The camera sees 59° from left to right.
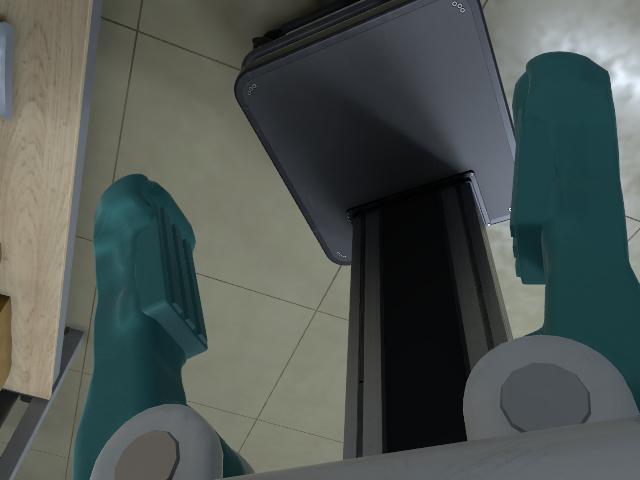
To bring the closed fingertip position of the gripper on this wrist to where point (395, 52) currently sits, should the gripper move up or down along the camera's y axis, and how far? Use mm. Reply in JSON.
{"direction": "up", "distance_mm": 267}

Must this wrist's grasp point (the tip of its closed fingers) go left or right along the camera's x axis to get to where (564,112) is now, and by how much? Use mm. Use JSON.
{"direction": "right", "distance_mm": 37}

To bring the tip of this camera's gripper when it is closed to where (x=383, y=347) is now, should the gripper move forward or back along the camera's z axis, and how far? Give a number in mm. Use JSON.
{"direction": "forward", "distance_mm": 654}

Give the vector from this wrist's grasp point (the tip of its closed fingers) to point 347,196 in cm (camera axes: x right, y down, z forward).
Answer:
(4.7, -6.2, 91.1)

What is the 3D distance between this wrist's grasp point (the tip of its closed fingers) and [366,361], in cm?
67.9

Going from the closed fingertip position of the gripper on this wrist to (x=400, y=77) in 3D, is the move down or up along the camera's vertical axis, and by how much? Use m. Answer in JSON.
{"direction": "up", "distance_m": 0.236}

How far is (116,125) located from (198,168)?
20.0 centimetres

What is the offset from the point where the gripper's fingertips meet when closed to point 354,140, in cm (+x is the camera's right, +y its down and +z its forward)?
(5.5, -15.1, 83.7)

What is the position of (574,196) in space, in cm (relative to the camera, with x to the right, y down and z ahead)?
(3.7, -0.6, 8.2)

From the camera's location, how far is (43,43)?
2.912ft

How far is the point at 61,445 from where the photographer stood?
7.100 ft

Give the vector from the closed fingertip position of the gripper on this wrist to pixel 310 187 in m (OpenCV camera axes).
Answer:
(-0.021, -0.078, 0.904)

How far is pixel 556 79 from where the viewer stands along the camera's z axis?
96 mm

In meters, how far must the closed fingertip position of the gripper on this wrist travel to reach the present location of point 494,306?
0.675

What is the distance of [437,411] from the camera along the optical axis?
66.8 centimetres

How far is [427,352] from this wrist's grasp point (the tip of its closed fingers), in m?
0.653

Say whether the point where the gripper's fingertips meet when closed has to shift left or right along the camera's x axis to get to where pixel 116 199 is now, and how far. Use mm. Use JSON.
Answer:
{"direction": "left", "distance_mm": 45}

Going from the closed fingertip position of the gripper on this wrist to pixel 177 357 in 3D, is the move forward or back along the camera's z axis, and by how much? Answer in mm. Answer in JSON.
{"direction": "back", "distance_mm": 20}

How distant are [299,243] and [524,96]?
4.389ft

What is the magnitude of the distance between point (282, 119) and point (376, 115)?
0.512ft
